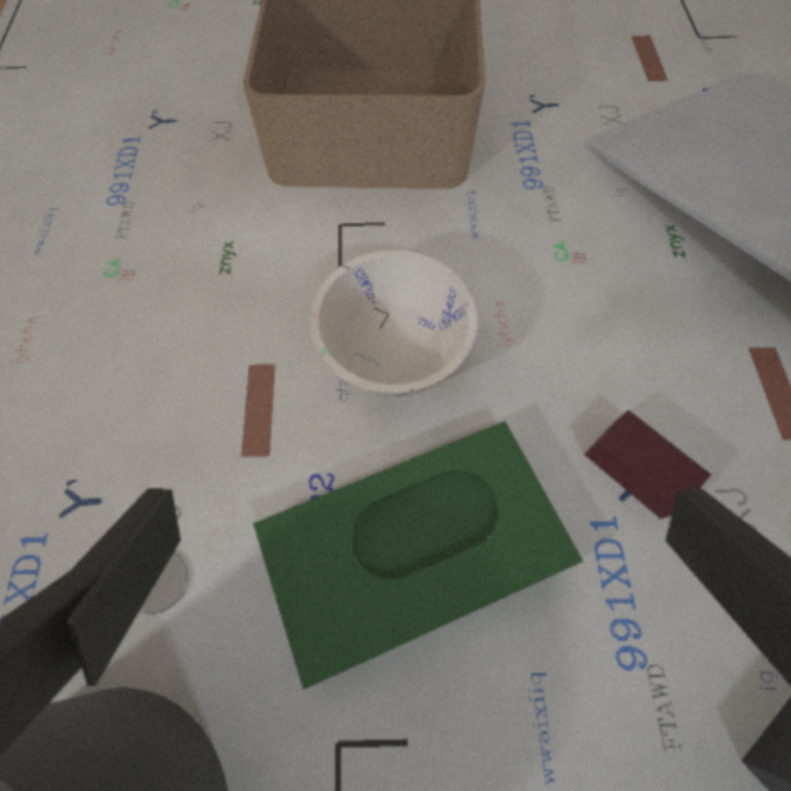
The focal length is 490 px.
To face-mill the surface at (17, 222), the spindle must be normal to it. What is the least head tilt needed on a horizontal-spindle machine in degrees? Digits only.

90

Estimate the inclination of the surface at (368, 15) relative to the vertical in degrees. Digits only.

0

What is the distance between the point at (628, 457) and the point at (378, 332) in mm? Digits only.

122

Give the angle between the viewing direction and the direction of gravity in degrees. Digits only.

24

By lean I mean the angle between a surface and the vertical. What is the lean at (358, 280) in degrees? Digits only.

18

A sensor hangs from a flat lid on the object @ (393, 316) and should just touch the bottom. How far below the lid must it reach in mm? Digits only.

25

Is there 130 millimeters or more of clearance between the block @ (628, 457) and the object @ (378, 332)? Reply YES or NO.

NO

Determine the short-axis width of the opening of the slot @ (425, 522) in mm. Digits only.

31

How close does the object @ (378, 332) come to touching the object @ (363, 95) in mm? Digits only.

70

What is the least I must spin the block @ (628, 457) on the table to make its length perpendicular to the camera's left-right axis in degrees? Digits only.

47

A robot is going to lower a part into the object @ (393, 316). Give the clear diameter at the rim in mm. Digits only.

65

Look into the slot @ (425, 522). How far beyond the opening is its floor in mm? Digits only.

5

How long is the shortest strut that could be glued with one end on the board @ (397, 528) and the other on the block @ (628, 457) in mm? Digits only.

29

